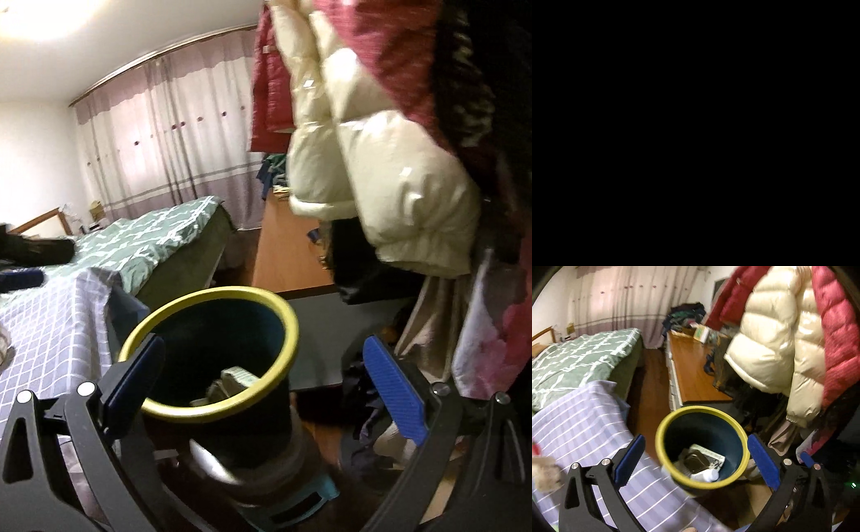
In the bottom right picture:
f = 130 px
Query: Which of these two is further from the camera: the crumpled dark wrapper at (695, 462), the glossy cream puffer jacket at (778, 348)?
Result: The crumpled dark wrapper.
Query: Report the point-to-point distance between the crumpled dark wrapper at (695, 462) and the brown wooden desk at (691, 372).
Result: It comes to 22.4 inches.
Query: How far does the camera sit from the brown wooden desk at (691, 372)?
Result: I'd estimate 30.9 inches.
Query: Along the viewing direction, how far away is the printed paper carton at (710, 453)?
Result: Somewhere near 14.8 inches.
Query: Tell me how far into the scene point (645, 476) sits, measured from the camera.
Result: Looks like 6.2 inches.
